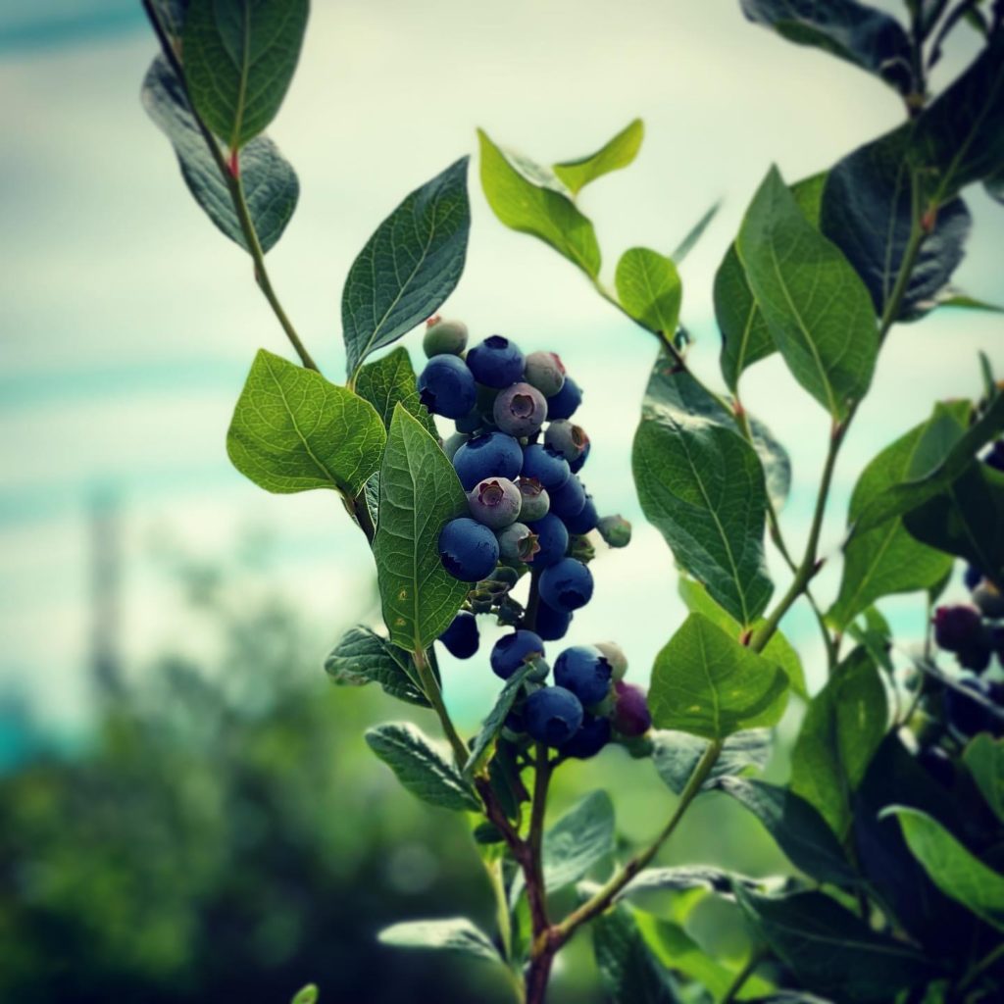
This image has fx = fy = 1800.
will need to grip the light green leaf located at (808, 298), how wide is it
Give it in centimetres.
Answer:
2.1 cm
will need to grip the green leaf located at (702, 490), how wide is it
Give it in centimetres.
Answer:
2.6 cm
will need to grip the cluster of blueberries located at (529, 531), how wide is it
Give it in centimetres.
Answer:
3.7 cm
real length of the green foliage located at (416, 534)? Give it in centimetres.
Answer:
Somewhere around 4.7 cm.
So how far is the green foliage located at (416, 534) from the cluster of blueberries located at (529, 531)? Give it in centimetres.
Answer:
Somewhere around 2.5 cm.
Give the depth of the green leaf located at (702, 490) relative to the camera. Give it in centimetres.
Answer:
The green leaf located at (702, 490) sits about 37.8 cm away.
